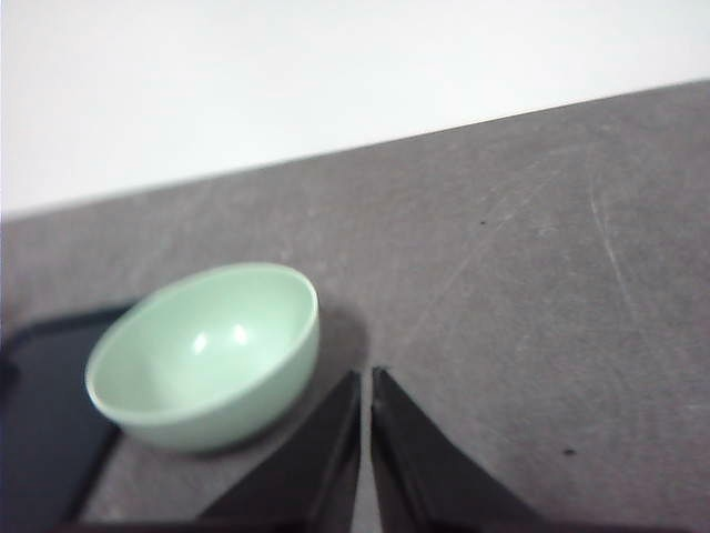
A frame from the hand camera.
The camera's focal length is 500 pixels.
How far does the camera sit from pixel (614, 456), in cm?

23.6 cm

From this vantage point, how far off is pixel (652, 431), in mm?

243 mm

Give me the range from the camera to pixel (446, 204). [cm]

49.9 cm

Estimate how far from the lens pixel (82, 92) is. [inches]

26.6 in

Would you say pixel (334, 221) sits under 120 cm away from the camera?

yes

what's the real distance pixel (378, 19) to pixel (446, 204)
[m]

0.284 m

